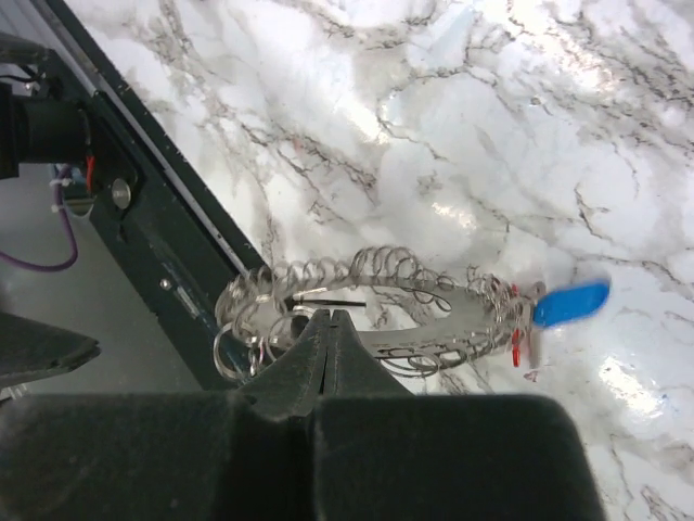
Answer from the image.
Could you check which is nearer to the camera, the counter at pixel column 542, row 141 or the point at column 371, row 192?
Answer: The counter at pixel column 542, row 141.
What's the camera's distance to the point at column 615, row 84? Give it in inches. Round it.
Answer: 8 inches.
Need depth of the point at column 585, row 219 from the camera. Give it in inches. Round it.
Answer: 9 inches.
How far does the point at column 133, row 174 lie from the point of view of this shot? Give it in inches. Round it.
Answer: 16 inches.
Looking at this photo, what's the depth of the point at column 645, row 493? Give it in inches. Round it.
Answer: 9 inches.
